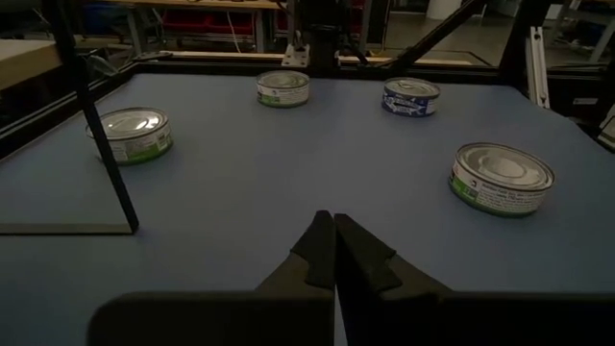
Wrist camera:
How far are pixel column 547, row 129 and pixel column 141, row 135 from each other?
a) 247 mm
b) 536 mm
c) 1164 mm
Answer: b
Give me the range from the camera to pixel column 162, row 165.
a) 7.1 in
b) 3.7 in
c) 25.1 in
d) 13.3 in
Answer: d
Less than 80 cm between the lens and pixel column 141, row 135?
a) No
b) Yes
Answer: b
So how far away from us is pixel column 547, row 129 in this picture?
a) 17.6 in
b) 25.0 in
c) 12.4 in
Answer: a
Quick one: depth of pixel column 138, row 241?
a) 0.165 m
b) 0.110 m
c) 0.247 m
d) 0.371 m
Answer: c
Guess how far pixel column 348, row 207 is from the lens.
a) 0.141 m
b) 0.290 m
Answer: b
